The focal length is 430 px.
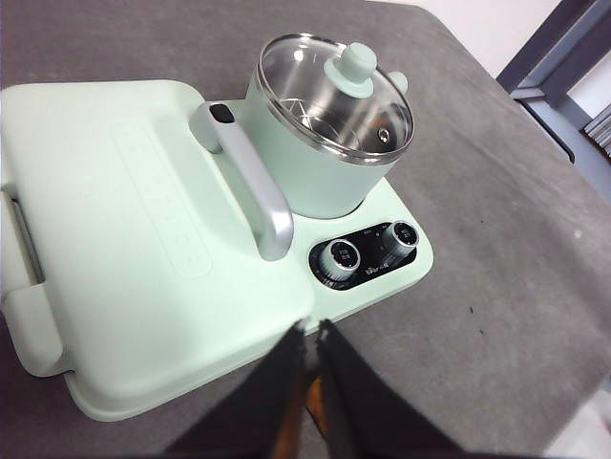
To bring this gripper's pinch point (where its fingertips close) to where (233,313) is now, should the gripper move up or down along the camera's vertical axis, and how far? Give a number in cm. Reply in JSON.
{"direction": "down", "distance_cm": 2.6}

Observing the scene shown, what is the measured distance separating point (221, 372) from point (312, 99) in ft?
0.808

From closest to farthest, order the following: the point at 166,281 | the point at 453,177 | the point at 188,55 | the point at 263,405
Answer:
the point at 263,405, the point at 166,281, the point at 188,55, the point at 453,177

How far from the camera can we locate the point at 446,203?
2.027ft

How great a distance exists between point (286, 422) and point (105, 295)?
0.214m

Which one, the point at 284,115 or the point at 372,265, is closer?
the point at 284,115

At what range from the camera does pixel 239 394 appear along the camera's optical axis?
0.274 feet

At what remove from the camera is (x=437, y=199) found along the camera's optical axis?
2.019 feet

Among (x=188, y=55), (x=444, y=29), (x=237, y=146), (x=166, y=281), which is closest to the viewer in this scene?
(x=166, y=281)

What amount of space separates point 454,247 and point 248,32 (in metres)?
0.436

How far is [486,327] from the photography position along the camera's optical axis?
20.04 inches

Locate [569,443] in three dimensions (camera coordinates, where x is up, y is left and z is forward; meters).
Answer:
(-0.226, -0.272, 0.460)

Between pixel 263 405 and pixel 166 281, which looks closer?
pixel 263 405

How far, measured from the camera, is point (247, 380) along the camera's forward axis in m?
0.089

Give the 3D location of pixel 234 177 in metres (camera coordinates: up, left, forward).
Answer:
(0.043, 0.063, 0.352)

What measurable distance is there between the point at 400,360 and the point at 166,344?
9.91 inches

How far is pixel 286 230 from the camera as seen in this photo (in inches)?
12.29

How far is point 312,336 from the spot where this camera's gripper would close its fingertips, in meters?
0.284

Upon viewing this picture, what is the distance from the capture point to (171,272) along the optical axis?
0.290 m

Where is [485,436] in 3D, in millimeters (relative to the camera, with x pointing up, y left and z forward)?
(-201, -168, 423)

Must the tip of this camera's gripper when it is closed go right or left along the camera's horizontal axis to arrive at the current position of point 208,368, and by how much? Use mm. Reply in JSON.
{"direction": "left", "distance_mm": 67}

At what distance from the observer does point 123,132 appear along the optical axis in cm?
33.9

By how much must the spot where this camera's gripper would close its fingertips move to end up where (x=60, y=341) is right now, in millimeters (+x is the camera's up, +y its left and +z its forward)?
(-34, 144, 124)

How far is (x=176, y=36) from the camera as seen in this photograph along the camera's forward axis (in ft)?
1.888

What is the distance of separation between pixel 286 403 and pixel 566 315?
0.612 m

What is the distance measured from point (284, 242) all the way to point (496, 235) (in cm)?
41.8

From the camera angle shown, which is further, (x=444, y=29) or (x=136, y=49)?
(x=444, y=29)
